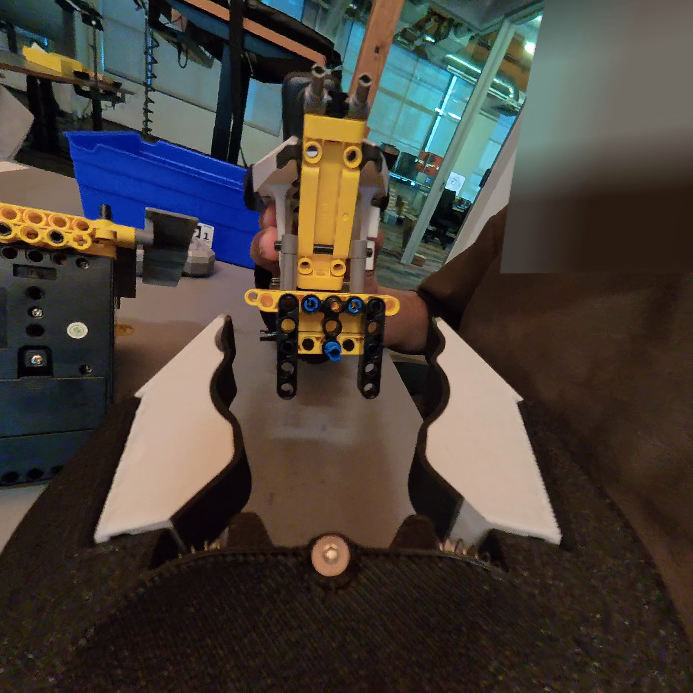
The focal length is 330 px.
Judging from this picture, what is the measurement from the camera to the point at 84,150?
356mm

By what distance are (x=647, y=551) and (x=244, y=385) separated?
0.271 metres

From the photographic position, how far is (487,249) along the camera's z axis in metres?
0.384

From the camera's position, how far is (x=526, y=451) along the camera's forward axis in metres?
0.075

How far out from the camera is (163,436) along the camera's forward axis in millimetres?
75

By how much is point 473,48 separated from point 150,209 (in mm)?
6006

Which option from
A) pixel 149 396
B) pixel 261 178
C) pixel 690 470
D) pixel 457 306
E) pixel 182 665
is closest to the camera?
pixel 182 665

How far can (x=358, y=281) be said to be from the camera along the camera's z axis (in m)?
0.152

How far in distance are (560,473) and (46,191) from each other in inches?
26.44

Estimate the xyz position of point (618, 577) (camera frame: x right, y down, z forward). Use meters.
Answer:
(0.044, 0.037, 0.055)

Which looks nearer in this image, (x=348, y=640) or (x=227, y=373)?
(x=348, y=640)

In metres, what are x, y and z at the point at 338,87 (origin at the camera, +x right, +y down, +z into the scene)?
(-0.007, -0.194, 0.246)

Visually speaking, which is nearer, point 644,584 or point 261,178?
point 644,584

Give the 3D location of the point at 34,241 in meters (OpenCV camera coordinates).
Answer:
(-0.129, -0.043, 0.131)

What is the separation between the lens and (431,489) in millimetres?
71

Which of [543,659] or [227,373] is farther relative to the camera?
[227,373]

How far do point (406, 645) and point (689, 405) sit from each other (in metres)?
0.225

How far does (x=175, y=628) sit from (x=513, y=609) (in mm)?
47

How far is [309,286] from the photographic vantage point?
0.149 m

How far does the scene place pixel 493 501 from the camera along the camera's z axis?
65 millimetres

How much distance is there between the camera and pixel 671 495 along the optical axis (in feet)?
0.591

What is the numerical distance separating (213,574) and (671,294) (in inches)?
10.75

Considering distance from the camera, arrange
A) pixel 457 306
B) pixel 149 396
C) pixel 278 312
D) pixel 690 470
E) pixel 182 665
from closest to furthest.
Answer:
1. pixel 182 665
2. pixel 149 396
3. pixel 278 312
4. pixel 690 470
5. pixel 457 306
